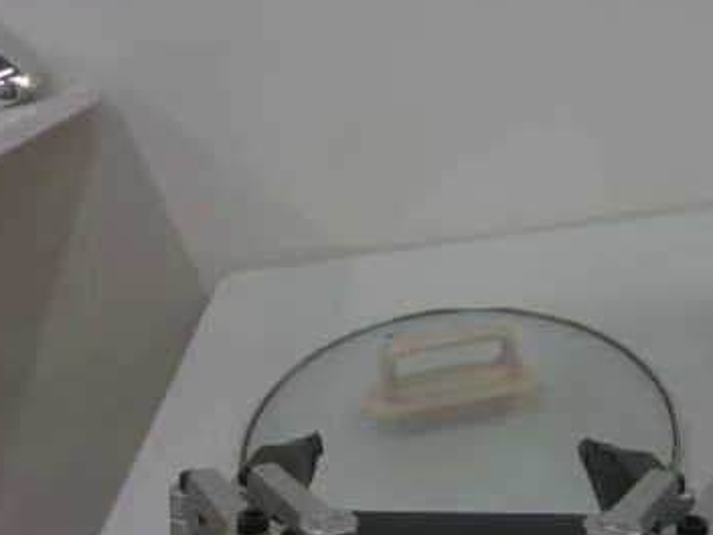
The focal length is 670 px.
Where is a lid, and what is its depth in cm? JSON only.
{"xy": [454, 398], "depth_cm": 41.8}
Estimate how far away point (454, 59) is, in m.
0.628
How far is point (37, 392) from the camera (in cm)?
76.6
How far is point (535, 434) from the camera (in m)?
0.426
